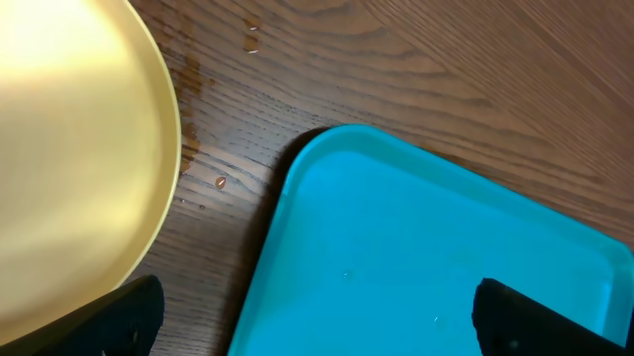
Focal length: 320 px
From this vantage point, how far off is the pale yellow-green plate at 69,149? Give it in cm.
15.1cm

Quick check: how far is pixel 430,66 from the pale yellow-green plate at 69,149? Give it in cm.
23.2cm

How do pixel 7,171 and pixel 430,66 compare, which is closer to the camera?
Pixel 7,171

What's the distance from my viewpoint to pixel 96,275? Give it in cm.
15.3cm

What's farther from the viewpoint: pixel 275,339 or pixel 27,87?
Pixel 275,339

